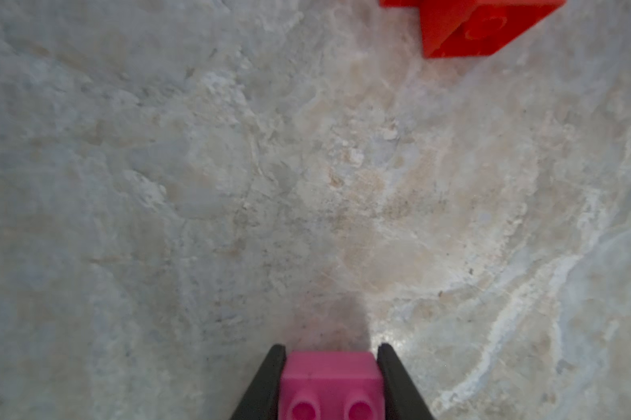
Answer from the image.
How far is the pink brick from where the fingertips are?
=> approximately 17 mm
